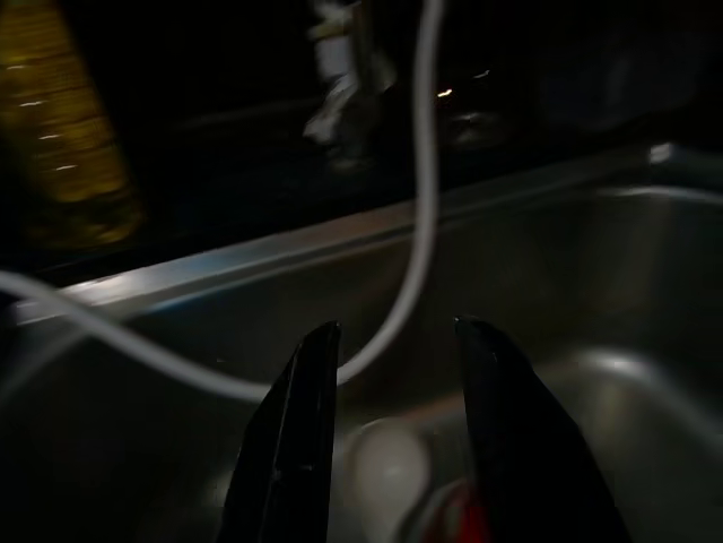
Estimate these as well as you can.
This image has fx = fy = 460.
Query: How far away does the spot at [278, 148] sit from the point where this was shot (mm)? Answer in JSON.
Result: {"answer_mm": 377}
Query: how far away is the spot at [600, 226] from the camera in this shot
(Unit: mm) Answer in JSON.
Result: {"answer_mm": 360}
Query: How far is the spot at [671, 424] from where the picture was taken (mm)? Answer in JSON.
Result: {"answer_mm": 365}
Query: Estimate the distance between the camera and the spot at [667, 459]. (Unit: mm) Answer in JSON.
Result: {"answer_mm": 354}
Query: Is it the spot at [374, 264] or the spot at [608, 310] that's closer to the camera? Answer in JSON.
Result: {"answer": "spot at [374, 264]"}
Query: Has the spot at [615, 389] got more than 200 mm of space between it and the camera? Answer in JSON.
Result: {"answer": true}
